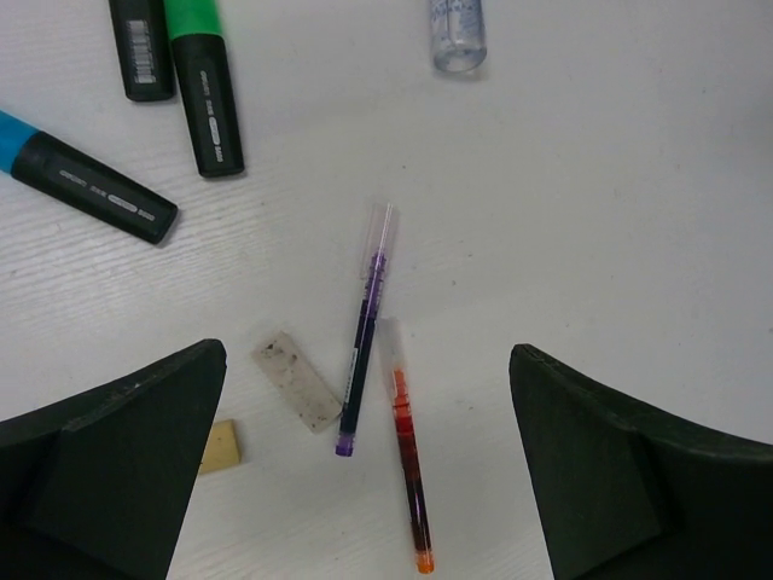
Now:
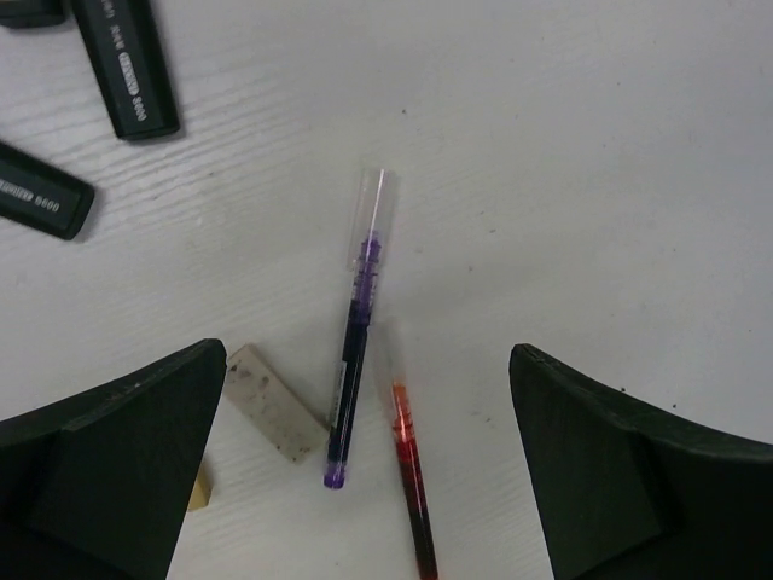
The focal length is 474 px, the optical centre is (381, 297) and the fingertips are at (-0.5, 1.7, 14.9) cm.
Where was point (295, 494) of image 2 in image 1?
[311, 459]
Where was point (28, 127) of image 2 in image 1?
[137, 165]
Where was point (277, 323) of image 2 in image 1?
[304, 313]
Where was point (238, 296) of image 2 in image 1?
[276, 292]
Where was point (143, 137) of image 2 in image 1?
[217, 174]
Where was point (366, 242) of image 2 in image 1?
[376, 256]
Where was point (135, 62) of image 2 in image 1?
[219, 123]
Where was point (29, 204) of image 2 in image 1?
[134, 215]
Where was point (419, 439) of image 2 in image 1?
[415, 417]
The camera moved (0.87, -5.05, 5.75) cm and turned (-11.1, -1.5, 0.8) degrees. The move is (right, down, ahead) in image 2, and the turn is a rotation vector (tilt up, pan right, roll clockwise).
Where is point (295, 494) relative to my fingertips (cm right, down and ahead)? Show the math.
In image 1: (311, 459)
Lens distortion: small
With the camera's turn undone = (311, 459) rotated by (11.1, 1.5, -0.8) degrees = (328, 362)
Shift in y = 362 − 494 = -132 px
Pixels from centre = 362 − 297 = 65 px
Depth = (focal length × move down − pixels from centre × move ahead) / shift = (474 × (-5.05) − 65 × 5.75) / (-132) = (-2393.7 − 373.75) / (-132) = -2767.45 / (-132) = 21.0 cm
Right of the camera = (x − centre x) × depth / focal length = (295 − 381) × 21.0 / 474 = -3.8 cm
Down from the camera = (y − centre y) × depth / focal length = (494 − 297) × 21.0 / 474 = 8.7 cm
Offset = (right, down, depth) − fingertips = (-3.8, 8.7, 21.0) − (-0.5, 1.7, 14.9) = (-3.3, 7.0, 6.1) cm
Is that point where the fingertips would close? no
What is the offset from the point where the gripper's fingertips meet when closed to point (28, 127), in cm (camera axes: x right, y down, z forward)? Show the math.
In image 1: (137, 165)
Lens distortion: small
With the camera's turn undone = (137, 165) rotated by (11.1, 1.5, -0.8) degrees = (132, 65)
Shift in x = 132 − 28 = 104 px
Pixels from centre = 132 − 381 = -249 px
Depth = (focal length × move right − pixels from centre × move ahead) / shift = (474 × 0.87 − (-249) × 5.75) / 104 = (412.38 − (-1431.75)) / 104 = 1844.13 / 104 = 17.7 cm
Right of the camera ≈ -13.4 cm
Down from the camera ≈ -6.4 cm
Offset = (right, down, depth) − fingertips = (-13.4, -6.4, 17.7) − (-0.5, 1.7, 14.9) = (-12.9, -8.1, 2.8) cm
Is that point where the fingertips would close? no
